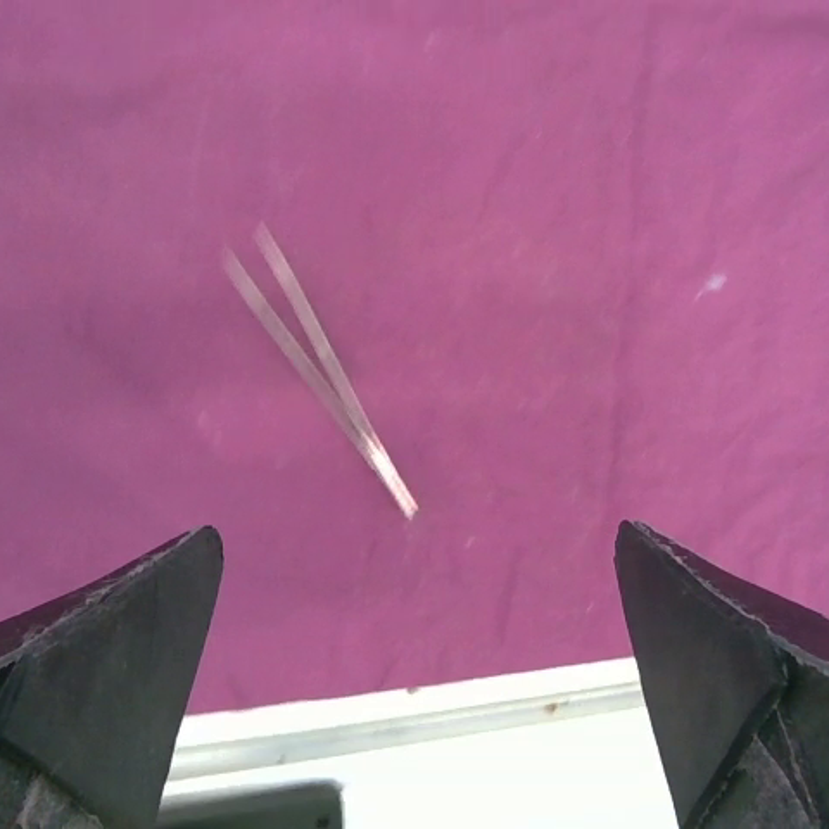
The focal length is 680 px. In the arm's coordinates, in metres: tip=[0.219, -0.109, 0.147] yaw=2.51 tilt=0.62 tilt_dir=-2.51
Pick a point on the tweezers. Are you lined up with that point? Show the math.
Tweezers: pixel (332, 389)
Spot straight below the gripper: (363, 397)
Offset right in the image: about -0.012 m
Offset up in the image: about 0.003 m
Image right, in the arm's axes = (cos(yaw), sin(yaw)) = (cos(2.51), sin(2.51)) = (-0.807, 0.590)
Image up, in the arm's axes = (-sin(yaw), cos(yaw)) = (-0.590, -0.807)
Move = offset right * image right + offset up * image up = -0.012 * (-0.807, 0.590) + 0.003 * (-0.590, -0.807) = (0.008, -0.010) m
Goal = tip + move = (0.219, -0.109) + (0.008, -0.010) = (0.227, -0.119) m
Distance to move = sqrt(0.008^2 + (-0.010)^2) = 0.013 m
Lined up (within 0.02 m)? 0.013 < 0.02, so yes
